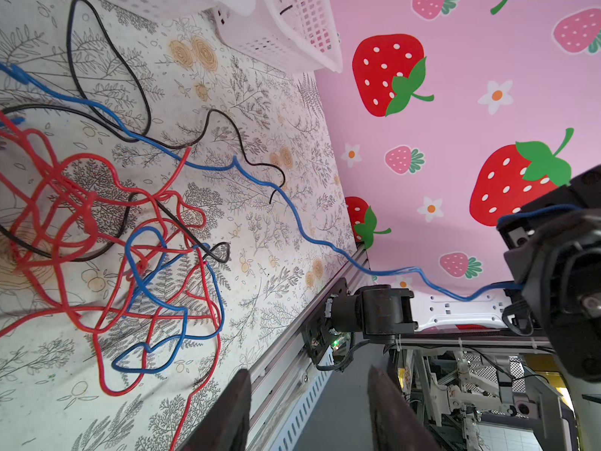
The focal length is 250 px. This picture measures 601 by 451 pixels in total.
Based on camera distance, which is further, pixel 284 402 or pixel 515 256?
pixel 284 402

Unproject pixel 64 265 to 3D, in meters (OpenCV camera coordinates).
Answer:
(-0.165, 0.026, 0.184)

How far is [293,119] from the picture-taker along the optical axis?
0.512m

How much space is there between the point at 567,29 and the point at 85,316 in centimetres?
81.7

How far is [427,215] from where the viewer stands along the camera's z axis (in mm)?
644

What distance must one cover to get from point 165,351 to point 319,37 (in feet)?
1.786

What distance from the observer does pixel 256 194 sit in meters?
0.373

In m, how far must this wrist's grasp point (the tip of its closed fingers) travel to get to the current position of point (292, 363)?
0.308

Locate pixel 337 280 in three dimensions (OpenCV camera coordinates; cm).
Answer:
(8.0, 11.3, 54.2)

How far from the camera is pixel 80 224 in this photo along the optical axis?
0.197 meters

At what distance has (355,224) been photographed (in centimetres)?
74.7

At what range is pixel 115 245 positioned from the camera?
21.2cm

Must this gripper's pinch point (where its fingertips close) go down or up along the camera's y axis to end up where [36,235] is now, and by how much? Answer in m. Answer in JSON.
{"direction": "up", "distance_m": 0.049}

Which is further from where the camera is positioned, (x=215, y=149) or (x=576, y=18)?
(x=576, y=18)

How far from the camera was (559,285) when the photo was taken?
0.365ft

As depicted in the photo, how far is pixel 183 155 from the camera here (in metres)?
0.267

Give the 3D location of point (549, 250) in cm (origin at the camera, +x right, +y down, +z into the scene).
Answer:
(10.1, 0.9, 9.7)

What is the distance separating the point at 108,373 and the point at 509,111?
0.753m

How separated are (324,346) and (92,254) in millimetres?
354

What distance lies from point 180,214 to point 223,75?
0.679ft

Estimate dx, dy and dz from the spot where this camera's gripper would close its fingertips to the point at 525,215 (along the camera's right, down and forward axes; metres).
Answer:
(0.154, -0.061, 0.077)

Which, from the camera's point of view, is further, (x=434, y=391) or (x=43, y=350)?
(x=434, y=391)

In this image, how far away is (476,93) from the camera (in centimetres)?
54.8

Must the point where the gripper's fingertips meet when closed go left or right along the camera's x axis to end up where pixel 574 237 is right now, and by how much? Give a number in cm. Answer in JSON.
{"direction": "right", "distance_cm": 10.0}

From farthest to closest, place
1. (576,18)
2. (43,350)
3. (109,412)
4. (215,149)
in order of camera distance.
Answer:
1. (576,18)
2. (215,149)
3. (109,412)
4. (43,350)

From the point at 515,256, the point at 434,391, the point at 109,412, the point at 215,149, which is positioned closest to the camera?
the point at 515,256

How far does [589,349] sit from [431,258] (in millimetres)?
574
